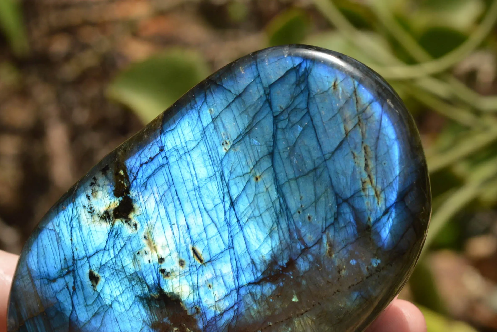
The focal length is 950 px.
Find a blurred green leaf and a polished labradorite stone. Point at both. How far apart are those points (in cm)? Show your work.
Blurred green leaf: pixel (158, 81), depth ≈ 32.0 cm
Polished labradorite stone: pixel (223, 249), depth ≈ 21.8 cm
Gap across the image ≈ 5.9 cm
Depth gap = 32.0 - 21.8 = 10.2 cm
Distance = √(gap across the image² + depth gap²) = √(5.9² + 10.2²) = 11.8 cm
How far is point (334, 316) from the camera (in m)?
0.21
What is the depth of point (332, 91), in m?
0.21
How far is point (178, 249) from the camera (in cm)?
21.9
